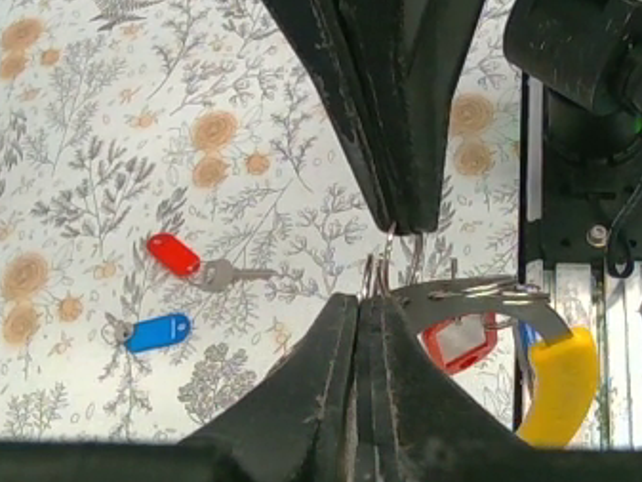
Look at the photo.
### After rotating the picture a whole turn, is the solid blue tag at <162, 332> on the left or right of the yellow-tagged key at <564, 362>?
left

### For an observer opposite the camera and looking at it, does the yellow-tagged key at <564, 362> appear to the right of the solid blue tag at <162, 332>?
no

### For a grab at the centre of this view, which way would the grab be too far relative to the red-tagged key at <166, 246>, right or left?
right

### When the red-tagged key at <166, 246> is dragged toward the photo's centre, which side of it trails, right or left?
left

